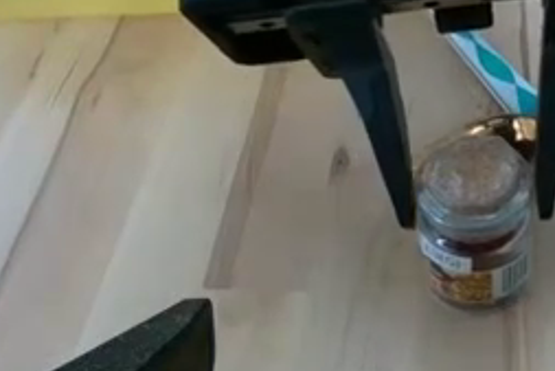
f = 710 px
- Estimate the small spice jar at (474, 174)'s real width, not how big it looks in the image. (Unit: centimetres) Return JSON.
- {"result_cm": 4}
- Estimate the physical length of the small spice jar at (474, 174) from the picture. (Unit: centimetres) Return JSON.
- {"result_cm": 6}
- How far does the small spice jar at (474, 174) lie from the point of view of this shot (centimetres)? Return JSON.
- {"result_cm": 22}
